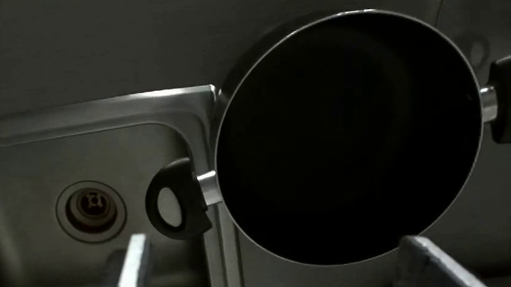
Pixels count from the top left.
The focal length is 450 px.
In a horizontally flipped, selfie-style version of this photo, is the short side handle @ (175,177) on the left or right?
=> Right.
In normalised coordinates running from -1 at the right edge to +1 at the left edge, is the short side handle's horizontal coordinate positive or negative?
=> Positive.
